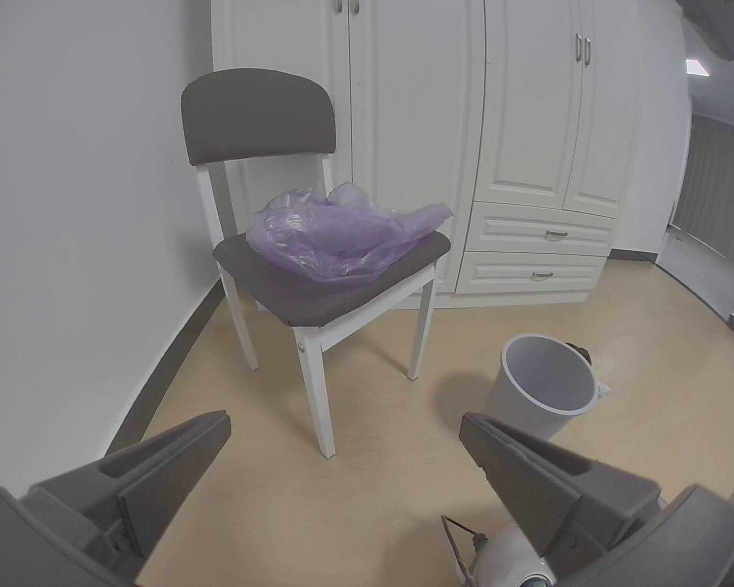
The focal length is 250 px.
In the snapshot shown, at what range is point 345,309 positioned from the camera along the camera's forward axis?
31.7 cm

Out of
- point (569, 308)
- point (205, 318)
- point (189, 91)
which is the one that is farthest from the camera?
point (569, 308)

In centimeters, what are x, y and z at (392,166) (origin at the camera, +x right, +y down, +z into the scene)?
(8.1, -38.2, 72.1)

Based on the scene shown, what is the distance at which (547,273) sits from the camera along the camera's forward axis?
3.182ft

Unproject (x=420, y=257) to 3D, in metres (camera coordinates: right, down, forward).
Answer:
(0.091, -0.061, 0.434)

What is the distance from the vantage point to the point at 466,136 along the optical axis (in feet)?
2.230

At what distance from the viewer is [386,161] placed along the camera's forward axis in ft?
2.336

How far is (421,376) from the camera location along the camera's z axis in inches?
29.67

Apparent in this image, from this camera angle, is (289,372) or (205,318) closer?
(289,372)

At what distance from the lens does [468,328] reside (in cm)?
94.7

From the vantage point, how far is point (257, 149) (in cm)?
48.3

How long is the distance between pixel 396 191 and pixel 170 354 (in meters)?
0.900

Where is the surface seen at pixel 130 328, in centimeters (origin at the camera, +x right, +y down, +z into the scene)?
(-63.3, 9.6, 51.2)

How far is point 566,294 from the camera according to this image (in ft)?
3.449

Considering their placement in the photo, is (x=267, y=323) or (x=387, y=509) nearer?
(x=387, y=509)

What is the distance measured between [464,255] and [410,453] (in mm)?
675

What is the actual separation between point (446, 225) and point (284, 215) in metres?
0.687

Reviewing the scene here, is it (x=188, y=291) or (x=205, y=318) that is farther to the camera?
(x=205, y=318)

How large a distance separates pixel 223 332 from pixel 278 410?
432mm

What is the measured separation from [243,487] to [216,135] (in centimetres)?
75.9

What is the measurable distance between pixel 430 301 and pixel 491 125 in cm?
58.8

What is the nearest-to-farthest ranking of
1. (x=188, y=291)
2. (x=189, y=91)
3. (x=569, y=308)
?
1. (x=189, y=91)
2. (x=188, y=291)
3. (x=569, y=308)

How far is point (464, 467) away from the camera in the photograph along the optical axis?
0.512 m
